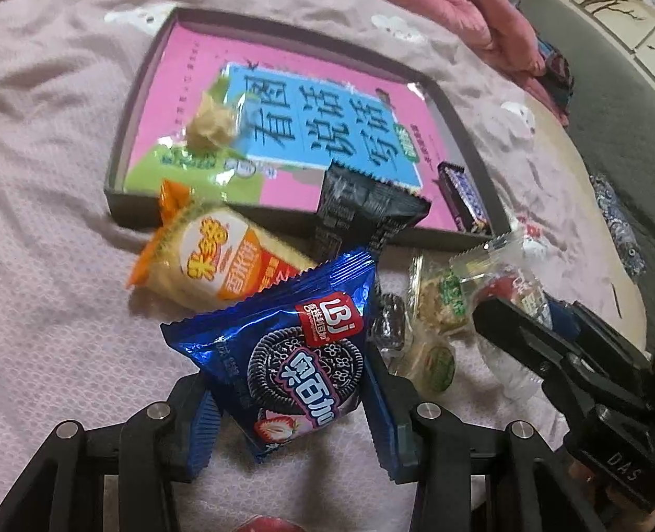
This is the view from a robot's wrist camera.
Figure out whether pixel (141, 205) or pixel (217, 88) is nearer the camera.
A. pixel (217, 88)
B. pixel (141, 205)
B. pixel (141, 205)

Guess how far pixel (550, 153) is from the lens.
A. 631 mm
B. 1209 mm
A. 631 mm

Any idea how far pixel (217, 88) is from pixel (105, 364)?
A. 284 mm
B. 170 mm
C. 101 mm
B. 170 mm

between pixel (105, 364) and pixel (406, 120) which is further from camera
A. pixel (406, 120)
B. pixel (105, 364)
A. pixel (406, 120)

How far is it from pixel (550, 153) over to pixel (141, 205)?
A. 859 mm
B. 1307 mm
A. 859 mm

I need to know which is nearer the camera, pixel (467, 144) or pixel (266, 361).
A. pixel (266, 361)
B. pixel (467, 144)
A. pixel (266, 361)

